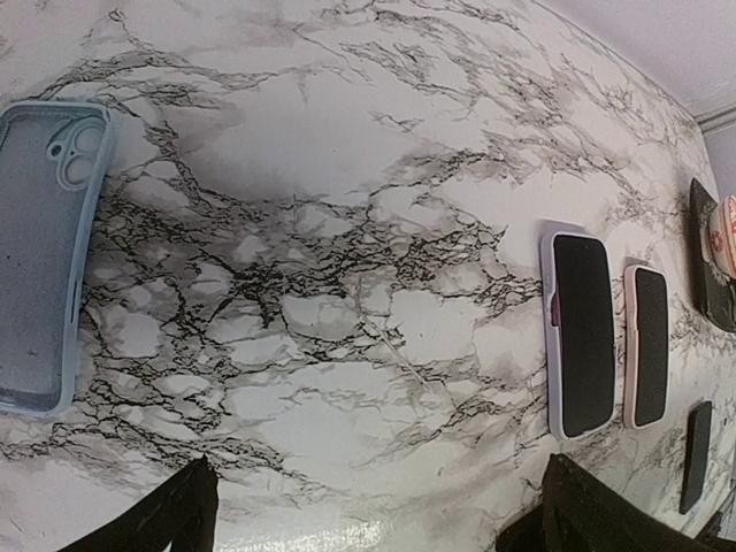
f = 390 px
**Question:** What's the range from the camera to the phone case at x=40, y=253?
a. 8.1 cm
b. 13.5 cm
**Answer:** b. 13.5 cm

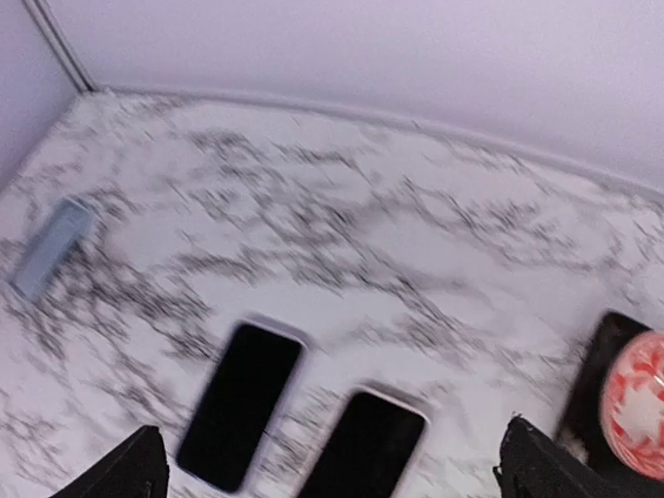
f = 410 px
**Question:** What's the range from the camera to the surface at x=319, y=296?
a. 37.7 cm
b. 72.5 cm
**Answer:** a. 37.7 cm

